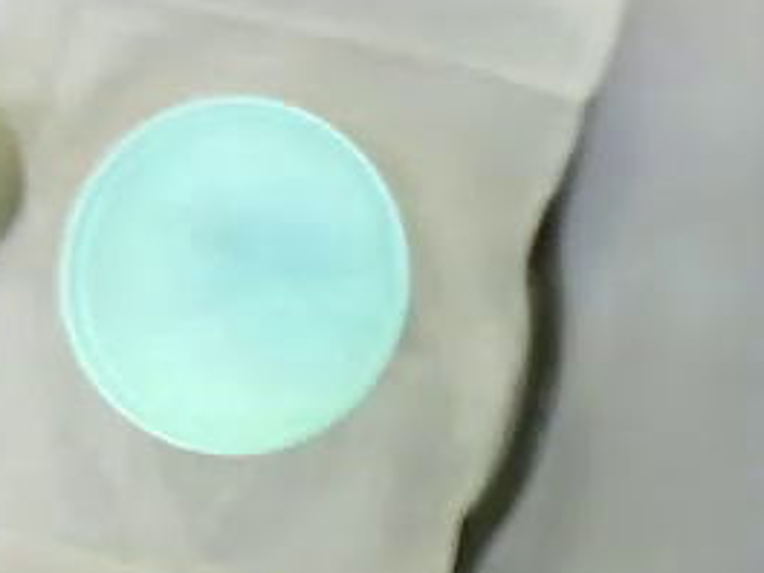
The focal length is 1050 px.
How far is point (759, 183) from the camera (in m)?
0.36
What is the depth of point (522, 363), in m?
0.36
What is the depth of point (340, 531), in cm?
37.5
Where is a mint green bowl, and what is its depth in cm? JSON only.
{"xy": [232, 279], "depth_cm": 32.9}
